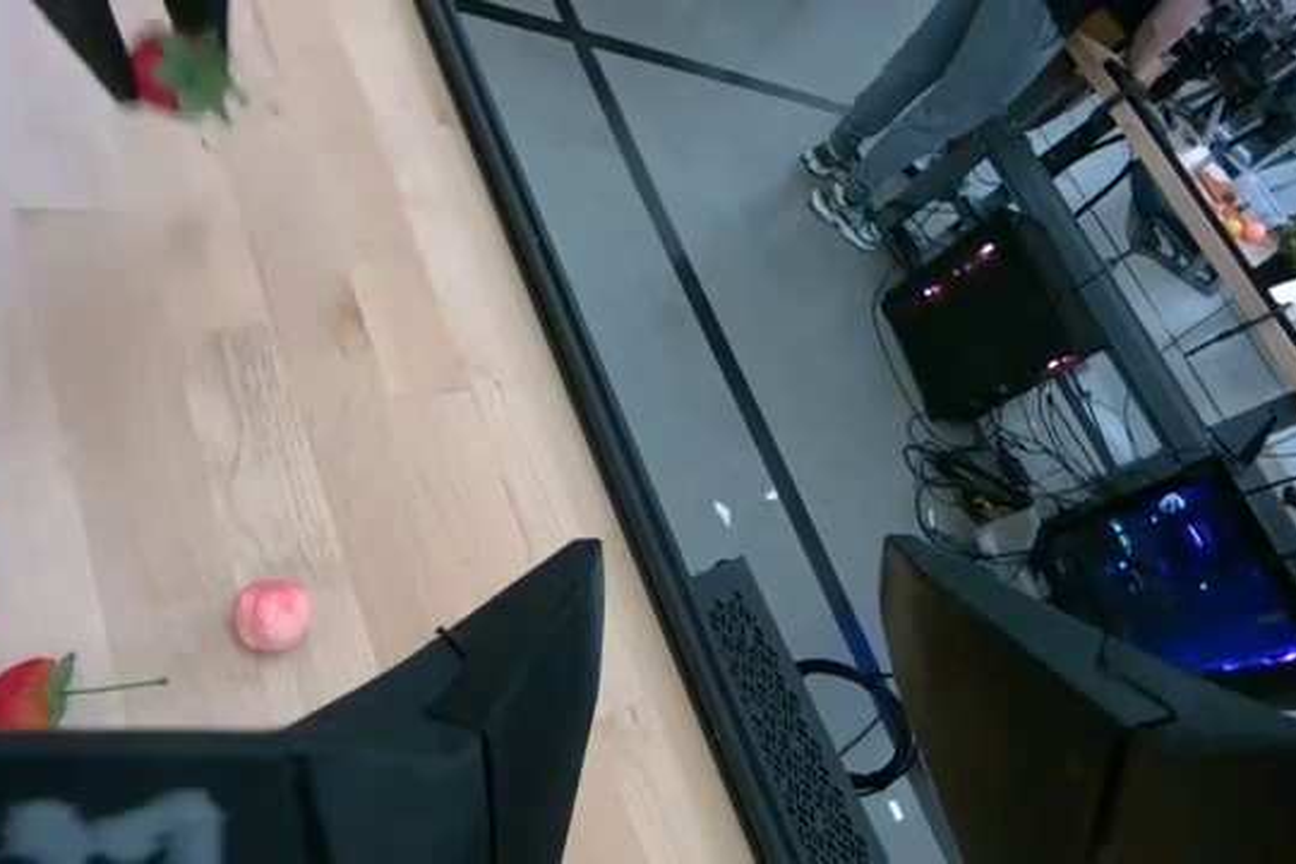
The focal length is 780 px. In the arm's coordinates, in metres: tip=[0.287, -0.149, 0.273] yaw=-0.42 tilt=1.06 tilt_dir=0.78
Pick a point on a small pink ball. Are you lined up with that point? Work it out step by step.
Small pink ball: at (270, 615)
Where the gripper would land, going straight down: (293, 813)
Offset right in the picture ~ -0.031 m
Offset up in the picture ~ 0.068 m
Picture right, in the arm's axes = (cos(yaw), sin(yaw)) = (cos(-0.42), sin(-0.42)) = (0.913, -0.408)
Picture up, in the arm's axes = (-sin(yaw), cos(yaw)) = (0.408, 0.913)
Move = offset right * picture right + offset up * picture up = -0.031 * (0.913, -0.408) + 0.068 * (0.408, 0.913) = (-0.001, 0.075) m
New position = tip + move = (0.287, -0.149) + (-0.001, 0.075) = (0.286, -0.074) m
Distance to move = sqrt((-0.001)**2 + 0.075**2) = 0.075 m
Lined up (within 0.02 m)? 0.075 >= 0.02, so no
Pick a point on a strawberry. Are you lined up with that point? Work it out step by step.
Strawberry: at (20, 704)
Where the gripper would land, going straight down: (293, 813)
Offset right in the picture ~ -0.098 m
Offset up in the picture ~ 0.024 m
Picture right, in the arm's axes = (cos(yaw), sin(yaw)) = (cos(-0.42), sin(-0.42)) = (0.913, -0.408)
Picture up, in the arm's axes = (-sin(yaw), cos(yaw)) = (0.408, 0.913)
Move = offset right * picture right + offset up * picture up = -0.098 * (0.913, -0.408) + 0.024 * (0.408, 0.913) = (-0.080, 0.062) m
New position = tip + move = (0.287, -0.149) + (-0.080, 0.062) = (0.207, -0.087) m
Distance to move = sqrt((-0.080)**2 + 0.062**2) = 0.101 m
Lined up (within 0.02 m)? 0.101 >= 0.02, so no
